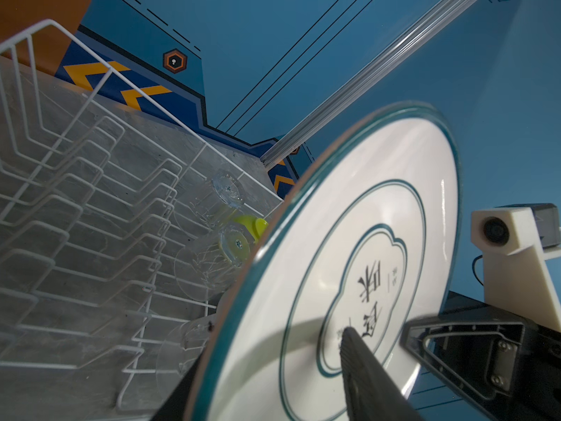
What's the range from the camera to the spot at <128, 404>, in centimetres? 24.8
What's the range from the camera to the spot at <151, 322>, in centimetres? 30.2
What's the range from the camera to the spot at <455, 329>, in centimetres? 15.9
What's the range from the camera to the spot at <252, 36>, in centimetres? 47.2
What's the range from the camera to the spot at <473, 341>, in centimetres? 16.6
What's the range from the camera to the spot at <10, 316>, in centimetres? 21.5
